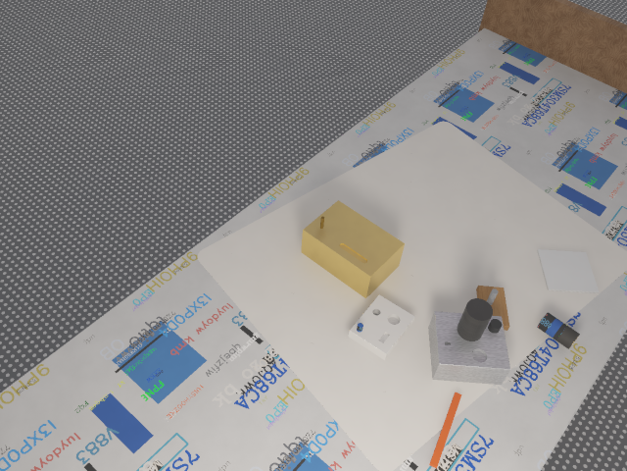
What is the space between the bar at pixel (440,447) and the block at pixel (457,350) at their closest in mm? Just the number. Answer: 18
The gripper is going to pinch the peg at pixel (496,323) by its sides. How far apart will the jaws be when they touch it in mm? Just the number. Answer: 15
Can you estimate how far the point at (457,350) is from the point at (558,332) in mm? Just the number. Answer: 160
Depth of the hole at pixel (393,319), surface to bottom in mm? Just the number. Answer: 7
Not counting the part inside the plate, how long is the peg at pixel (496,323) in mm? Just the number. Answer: 12
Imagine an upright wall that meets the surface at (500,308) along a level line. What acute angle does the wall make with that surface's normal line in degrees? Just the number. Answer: 0
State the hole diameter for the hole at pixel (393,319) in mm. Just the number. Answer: 17
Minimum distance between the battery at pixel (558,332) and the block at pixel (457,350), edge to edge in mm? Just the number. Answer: 61
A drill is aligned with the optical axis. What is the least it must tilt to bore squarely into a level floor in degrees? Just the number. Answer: 41
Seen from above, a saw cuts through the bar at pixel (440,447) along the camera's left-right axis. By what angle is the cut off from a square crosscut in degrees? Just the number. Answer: 21
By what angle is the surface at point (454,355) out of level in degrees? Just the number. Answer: 0
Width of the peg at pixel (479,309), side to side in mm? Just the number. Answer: 34
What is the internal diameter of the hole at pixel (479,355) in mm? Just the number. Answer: 20
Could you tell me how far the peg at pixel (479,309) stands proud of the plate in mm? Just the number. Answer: 49
